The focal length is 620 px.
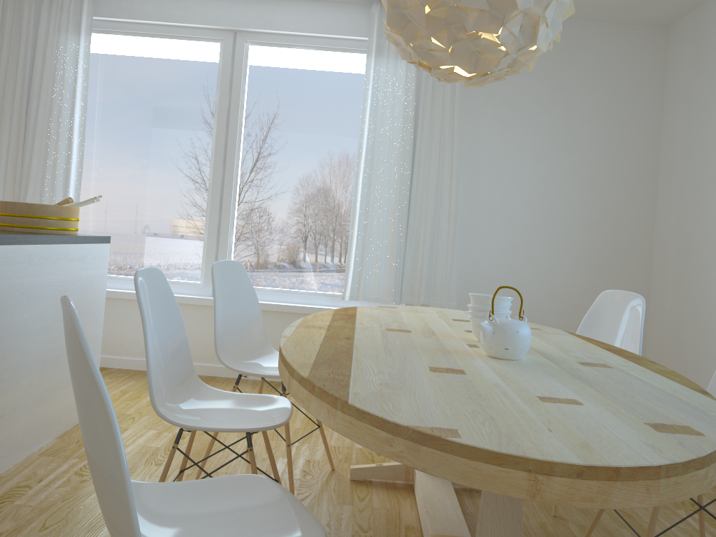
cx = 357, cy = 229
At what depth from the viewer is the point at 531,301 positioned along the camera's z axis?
4.34 meters

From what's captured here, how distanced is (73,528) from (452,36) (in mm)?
2022

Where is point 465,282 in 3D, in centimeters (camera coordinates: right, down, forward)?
(75, 37, 434)

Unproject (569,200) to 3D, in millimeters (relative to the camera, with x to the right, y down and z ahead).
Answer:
(1484, -204, 4343)

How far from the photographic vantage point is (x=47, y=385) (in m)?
2.78

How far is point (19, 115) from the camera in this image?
432cm

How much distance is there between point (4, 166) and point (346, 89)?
2450 millimetres

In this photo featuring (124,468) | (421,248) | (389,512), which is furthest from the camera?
(421,248)

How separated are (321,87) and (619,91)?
6.91 ft

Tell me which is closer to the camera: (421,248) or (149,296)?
(149,296)

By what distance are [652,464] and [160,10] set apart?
435cm

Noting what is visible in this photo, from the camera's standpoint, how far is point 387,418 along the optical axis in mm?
1104

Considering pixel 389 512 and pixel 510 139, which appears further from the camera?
pixel 510 139

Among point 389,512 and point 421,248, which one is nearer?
point 389,512

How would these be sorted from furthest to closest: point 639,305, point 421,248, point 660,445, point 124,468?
point 421,248 → point 639,305 → point 660,445 → point 124,468

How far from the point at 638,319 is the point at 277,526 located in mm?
2072

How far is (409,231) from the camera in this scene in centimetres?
426

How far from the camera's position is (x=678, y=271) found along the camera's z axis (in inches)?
156

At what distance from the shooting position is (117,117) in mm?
4477

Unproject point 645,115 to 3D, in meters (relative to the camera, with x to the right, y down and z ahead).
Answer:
(2.02, -0.80, 4.35)

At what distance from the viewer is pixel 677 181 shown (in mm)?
4077

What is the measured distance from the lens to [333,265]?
4.45 metres

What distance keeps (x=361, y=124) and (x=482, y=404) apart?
10.8 ft
